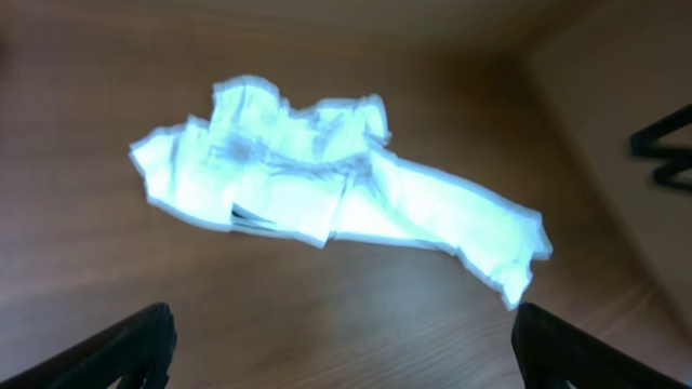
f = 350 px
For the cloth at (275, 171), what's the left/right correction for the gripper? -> Left 9.4 cm
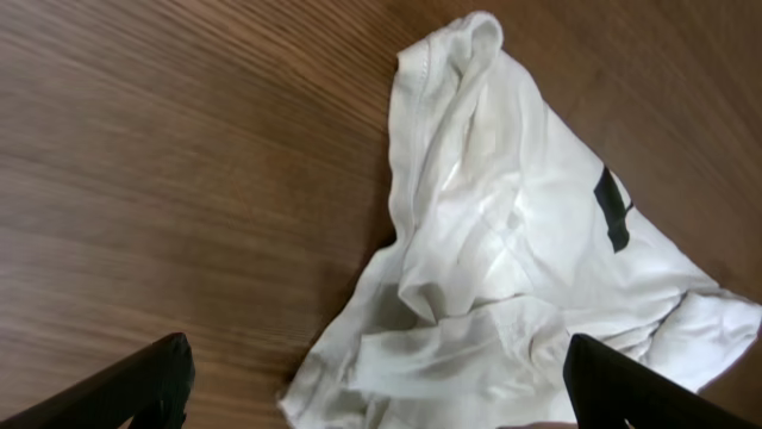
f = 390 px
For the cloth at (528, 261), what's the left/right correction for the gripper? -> Right 8.9 cm
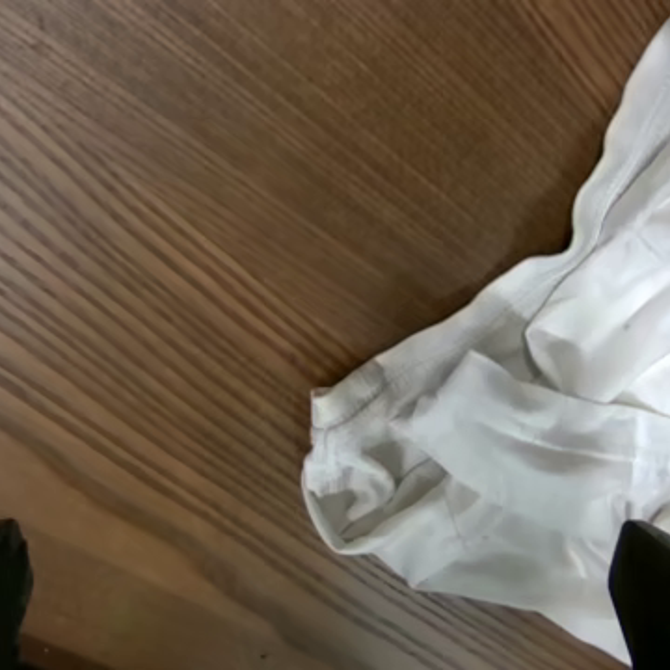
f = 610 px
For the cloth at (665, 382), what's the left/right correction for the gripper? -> Right 13.6 cm
